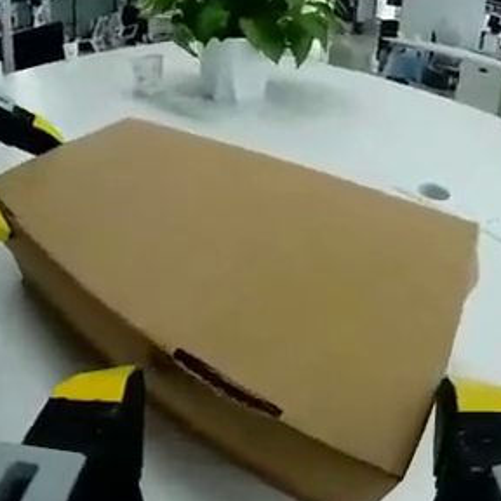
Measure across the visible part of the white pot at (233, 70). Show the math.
Real size ≈ 13.8 cm
Opposite edges: (200, 70), (270, 70)
Size in pixels = 270 - 200 = 70 px
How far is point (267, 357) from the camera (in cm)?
10.8
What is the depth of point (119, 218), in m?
0.173
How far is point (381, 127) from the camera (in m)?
0.620
